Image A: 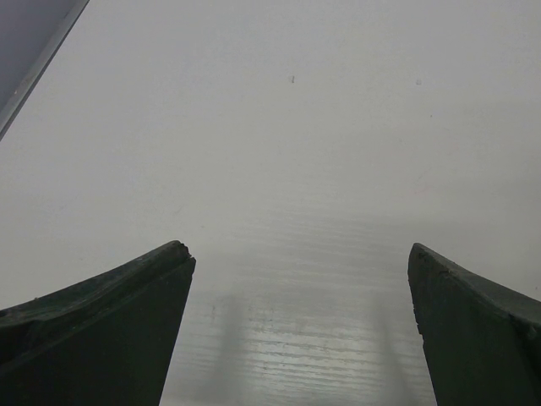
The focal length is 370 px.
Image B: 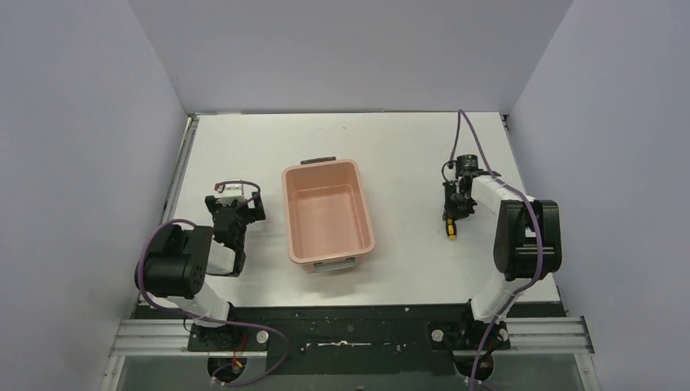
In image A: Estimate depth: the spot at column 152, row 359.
Around 11.6 cm.
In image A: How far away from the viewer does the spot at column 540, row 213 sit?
Around 19.7 cm.
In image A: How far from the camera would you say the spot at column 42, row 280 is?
Around 21.2 cm.
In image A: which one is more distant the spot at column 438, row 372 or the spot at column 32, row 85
The spot at column 32, row 85.
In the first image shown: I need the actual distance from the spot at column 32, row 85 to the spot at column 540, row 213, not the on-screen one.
Around 37.1 cm.
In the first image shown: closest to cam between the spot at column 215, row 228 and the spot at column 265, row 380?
The spot at column 265, row 380.
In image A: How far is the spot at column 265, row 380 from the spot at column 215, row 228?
Around 8.7 cm.
